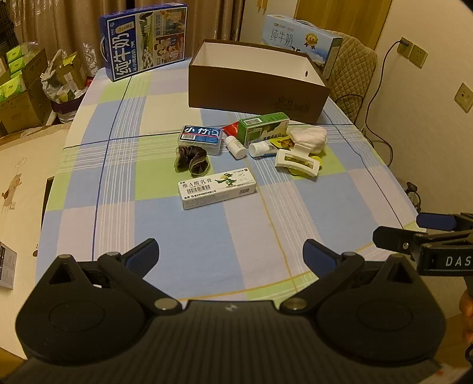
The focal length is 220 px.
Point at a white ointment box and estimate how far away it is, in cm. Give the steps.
Location: (217, 190)
Opposite edges: (181, 196), (254, 179)
Apparent span = √((254 − 181)² + (196 − 179)²) = 75 px
True span ≈ 12.5 cm
Depth = focal length × true span ÷ apparent span = 220 × 12.5 ÷ 75 = 36.7 cm
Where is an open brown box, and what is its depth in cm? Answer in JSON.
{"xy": [257, 86], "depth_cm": 46.7}
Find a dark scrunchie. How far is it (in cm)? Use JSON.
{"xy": [191, 159], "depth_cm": 40.0}
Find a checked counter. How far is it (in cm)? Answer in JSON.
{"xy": [207, 233], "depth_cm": 32.9}
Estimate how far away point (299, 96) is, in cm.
47.9
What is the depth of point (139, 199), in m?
0.351
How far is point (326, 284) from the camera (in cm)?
6.9
